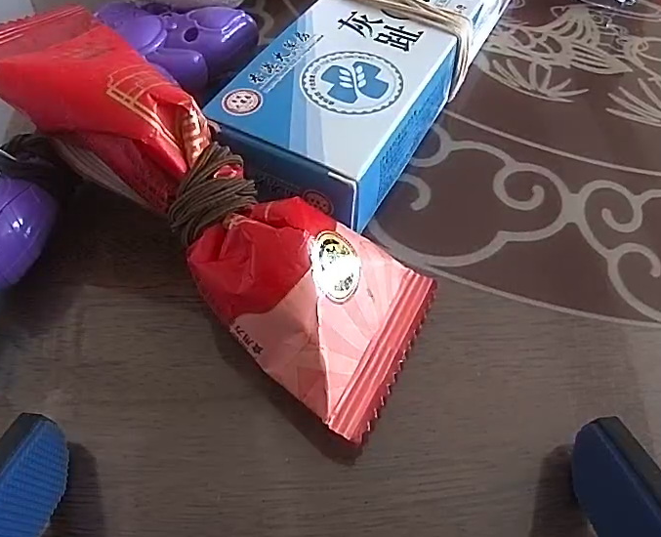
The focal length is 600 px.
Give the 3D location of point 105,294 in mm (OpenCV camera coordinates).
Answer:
(-52, 6, 134)

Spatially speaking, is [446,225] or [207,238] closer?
[207,238]

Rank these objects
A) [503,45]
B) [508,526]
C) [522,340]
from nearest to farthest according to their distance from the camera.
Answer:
1. [508,526]
2. [522,340]
3. [503,45]

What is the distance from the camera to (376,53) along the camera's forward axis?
0.143 metres

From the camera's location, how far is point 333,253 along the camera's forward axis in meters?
0.113

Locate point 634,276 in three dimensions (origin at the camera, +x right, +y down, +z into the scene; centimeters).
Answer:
(7.7, 0.3, 13.9)

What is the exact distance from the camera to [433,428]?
119 mm

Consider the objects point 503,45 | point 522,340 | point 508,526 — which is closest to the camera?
point 508,526

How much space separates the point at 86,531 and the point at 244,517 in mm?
32

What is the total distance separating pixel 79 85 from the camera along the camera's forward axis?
0.112m

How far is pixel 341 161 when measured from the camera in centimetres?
12.2

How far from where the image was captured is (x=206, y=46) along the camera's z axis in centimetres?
15.2

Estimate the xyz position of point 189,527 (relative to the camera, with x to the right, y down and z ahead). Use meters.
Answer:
(-0.027, 0.050, 0.107)

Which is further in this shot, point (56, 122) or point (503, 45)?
point (503, 45)

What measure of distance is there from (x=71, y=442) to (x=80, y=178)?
0.063 m

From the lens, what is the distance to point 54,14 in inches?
5.19

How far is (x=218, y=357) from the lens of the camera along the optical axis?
12.6 cm

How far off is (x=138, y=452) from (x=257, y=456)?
0.97 inches

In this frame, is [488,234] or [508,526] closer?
[508,526]

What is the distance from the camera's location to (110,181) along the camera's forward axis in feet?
0.409

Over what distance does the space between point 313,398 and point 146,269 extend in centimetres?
5.5

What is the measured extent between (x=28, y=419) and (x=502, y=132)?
0.460ft

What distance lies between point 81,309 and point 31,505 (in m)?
0.051
